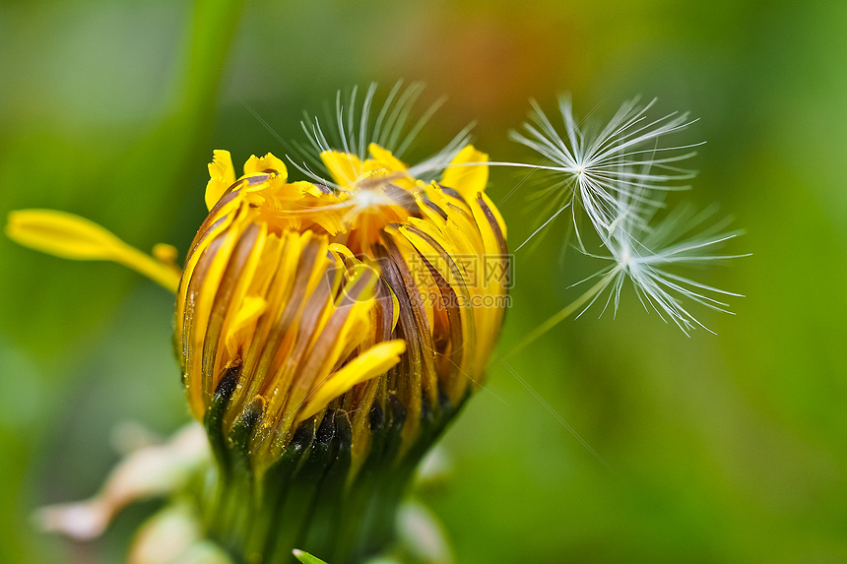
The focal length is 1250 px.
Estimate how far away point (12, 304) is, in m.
0.064
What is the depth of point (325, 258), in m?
0.042
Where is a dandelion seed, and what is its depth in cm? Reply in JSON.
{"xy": [607, 159], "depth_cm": 5.0}
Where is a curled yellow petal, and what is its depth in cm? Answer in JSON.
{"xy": [83, 243], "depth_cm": 5.2}
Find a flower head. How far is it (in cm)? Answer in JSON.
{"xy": [336, 294], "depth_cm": 4.3}
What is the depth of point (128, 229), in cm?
6.4
